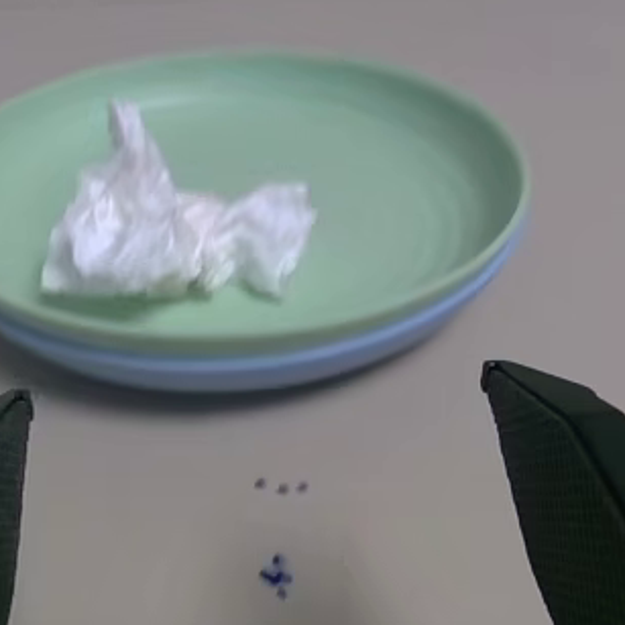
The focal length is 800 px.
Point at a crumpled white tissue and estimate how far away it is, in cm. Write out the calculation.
Position in the image: (172, 231)
Endpoints: (79, 194), (282, 288)
Size in pixels = sqrt((282 - 79)**2 + (288 - 194)**2) = 224 px
Physical size ~ 6.9 cm
Distance = focal length * physical size / size in pixels = 800 * 6.9 / 224 = 24.6 cm
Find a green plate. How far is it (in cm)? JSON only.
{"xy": [373, 163], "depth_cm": 30.8}
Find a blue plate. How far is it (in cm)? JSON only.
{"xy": [231, 369], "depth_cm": 21.2}
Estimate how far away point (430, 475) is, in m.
0.207
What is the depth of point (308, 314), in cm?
24.8
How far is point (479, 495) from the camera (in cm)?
20.1
